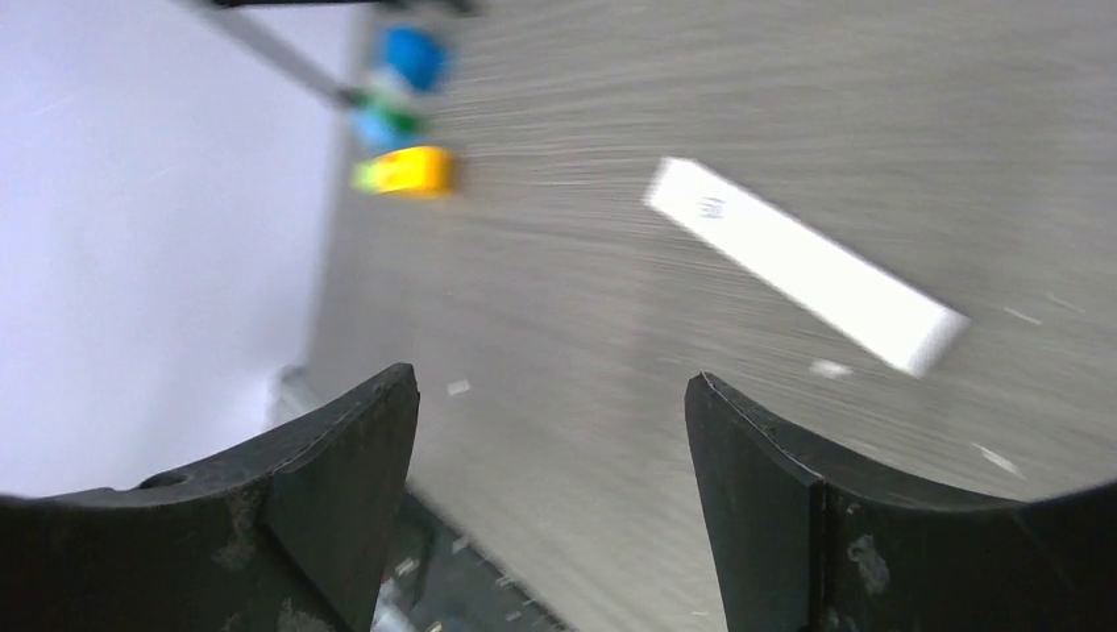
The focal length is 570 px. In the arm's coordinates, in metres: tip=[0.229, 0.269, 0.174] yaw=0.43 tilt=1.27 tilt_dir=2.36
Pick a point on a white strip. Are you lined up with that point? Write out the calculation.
White strip: at (905, 328)
Going straight down, the gripper lands at: (813, 408)
Offset right in the picture ≈ 0.041 m
Offset up in the picture ≈ 0.029 m
Picture right, in the arm's axes = (cos(yaw), sin(yaw)) = (cos(0.43), sin(0.43)) = (0.909, 0.417)
Picture up, in the arm's axes = (-sin(yaw), cos(yaw)) = (-0.417, 0.909)
Move = offset right × picture right + offset up × picture up = 0.041 × (0.909, 0.417) + 0.029 × (-0.417, 0.909) = (0.025, 0.043) m
Target = tip + move = (0.229, 0.269) + (0.025, 0.043) = (0.254, 0.312) m
Distance to move = √(0.025² + 0.043²) = 0.050 m
Lined up (within 0.02 m)? 0.050 ≥ 0.02, so no
